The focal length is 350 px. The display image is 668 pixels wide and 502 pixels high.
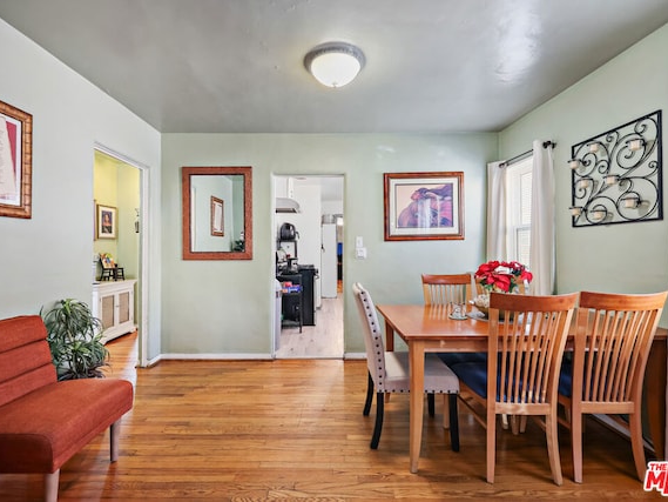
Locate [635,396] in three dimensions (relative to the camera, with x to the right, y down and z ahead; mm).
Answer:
(1603, 776, 1885)

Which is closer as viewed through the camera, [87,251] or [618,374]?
[618,374]

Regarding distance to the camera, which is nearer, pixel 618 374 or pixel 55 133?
pixel 618 374

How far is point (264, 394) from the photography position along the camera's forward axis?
2.90 meters

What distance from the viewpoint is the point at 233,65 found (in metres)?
2.40

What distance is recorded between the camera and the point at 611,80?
241cm

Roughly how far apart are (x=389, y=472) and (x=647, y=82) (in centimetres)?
277

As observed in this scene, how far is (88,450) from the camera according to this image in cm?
209

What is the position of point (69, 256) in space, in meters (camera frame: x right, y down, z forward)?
(-1.88, 0.04, 2.41)

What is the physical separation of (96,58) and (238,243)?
2.05 meters

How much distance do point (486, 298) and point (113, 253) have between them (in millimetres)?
4850

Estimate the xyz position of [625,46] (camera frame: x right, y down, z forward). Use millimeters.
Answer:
(1843, -1294, 2244)

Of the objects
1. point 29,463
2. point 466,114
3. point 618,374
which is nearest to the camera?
point 29,463

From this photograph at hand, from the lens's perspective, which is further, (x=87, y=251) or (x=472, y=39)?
(x=87, y=251)

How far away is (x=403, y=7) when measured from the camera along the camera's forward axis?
1834mm

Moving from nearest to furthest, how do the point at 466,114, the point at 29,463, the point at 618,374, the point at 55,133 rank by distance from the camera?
the point at 29,463 → the point at 618,374 → the point at 55,133 → the point at 466,114

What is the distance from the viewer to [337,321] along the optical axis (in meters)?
5.87

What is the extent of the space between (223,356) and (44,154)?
2507 mm

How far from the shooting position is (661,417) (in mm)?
1864

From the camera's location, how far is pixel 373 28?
200 centimetres

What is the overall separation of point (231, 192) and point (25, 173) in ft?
6.47

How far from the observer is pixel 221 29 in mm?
2009

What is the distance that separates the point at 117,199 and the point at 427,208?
4.25 meters
